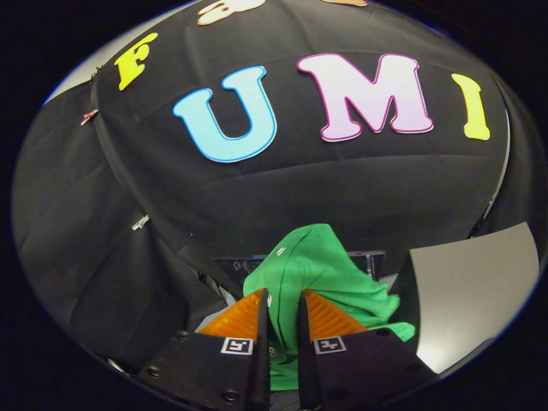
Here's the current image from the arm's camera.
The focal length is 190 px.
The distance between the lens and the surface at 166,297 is 842 mm.
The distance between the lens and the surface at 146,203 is 780 mm.
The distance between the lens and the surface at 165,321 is 755 mm.
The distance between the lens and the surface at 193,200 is 722 mm.
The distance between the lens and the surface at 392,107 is 367 mm.
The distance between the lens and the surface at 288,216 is 688 mm.
